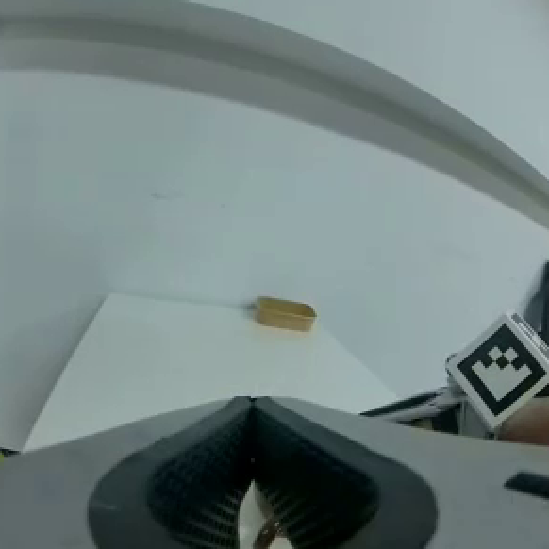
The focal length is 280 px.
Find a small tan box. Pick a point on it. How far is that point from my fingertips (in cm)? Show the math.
Where the fingertips would meet: pixel (266, 389), depth ≈ 11.0 cm
Small tan box: pixel (280, 314), depth ≈ 75.4 cm
Forward = object depth − fingertip depth = 75.4 − 11.0 = 64.4 cm
Right of the fingertips ≈ 8.2 cm
Down from the fingertips ≈ 9.6 cm
Distance = √(forward² + right² + down²) = √(64.4² + 8.2² + 9.6²) = 65.6 cm
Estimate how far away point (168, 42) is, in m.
0.65
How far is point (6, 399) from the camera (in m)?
0.74
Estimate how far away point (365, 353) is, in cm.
101.0
